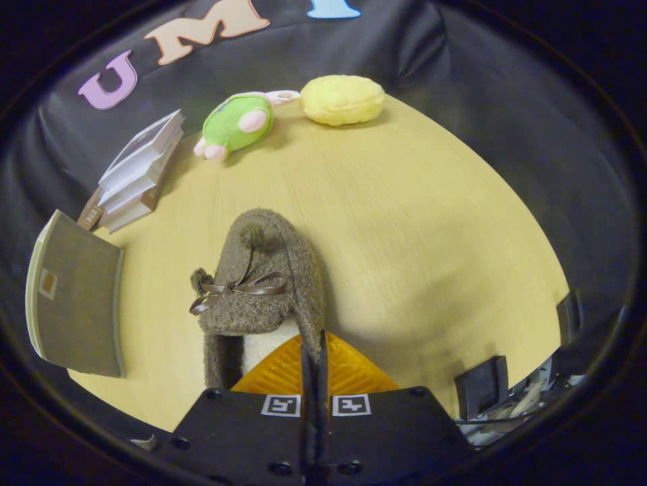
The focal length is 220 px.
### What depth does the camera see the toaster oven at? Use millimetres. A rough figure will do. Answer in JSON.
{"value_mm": null}

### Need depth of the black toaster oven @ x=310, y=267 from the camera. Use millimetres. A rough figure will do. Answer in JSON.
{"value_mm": null}

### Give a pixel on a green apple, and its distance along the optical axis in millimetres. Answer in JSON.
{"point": null, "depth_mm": null}

### Is pixel x=467, y=237 more in the foreground than the yellow cushion-like toy? Answer in JSON.
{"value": true}

### Which is nearer to the camera, would you say: the wooden table @ x=420, y=223 or pixel x=280, y=383? Answer in JSON.
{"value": "pixel x=280, y=383"}

### Point to a green plush toy. Answer in JSON.
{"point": [236, 123]}

